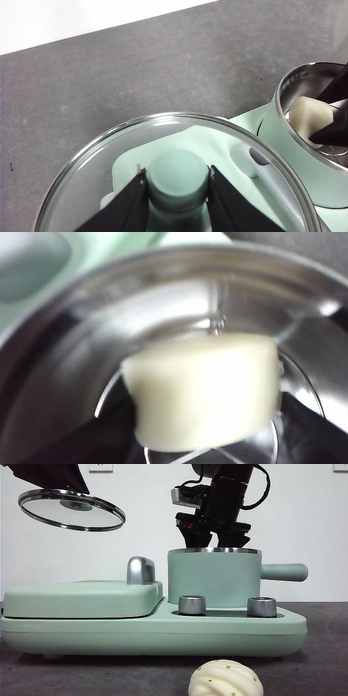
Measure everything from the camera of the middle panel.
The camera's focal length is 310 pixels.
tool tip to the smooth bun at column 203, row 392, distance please 1.0 inches
